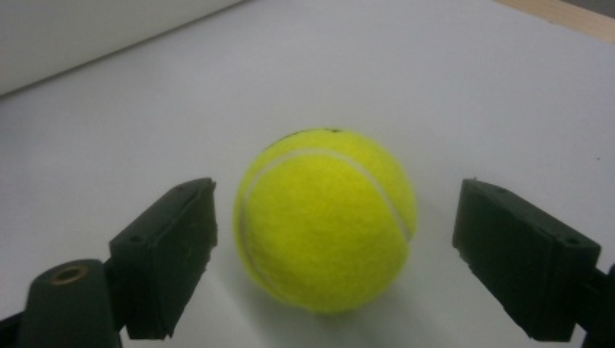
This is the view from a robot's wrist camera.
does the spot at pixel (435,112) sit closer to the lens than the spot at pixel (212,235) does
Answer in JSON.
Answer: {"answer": false}
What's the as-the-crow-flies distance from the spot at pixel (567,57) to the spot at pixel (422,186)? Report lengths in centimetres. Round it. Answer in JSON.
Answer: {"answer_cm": 17}
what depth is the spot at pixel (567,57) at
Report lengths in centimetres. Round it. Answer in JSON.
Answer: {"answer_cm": 23}
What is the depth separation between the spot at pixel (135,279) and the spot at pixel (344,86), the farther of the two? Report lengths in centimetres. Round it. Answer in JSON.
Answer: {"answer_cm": 15}
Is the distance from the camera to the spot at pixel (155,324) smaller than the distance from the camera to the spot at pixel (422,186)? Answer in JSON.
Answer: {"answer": true}
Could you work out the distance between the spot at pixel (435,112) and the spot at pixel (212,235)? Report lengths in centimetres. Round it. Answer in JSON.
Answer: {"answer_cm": 16}
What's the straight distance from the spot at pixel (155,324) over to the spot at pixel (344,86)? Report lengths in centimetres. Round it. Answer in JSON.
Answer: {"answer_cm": 18}
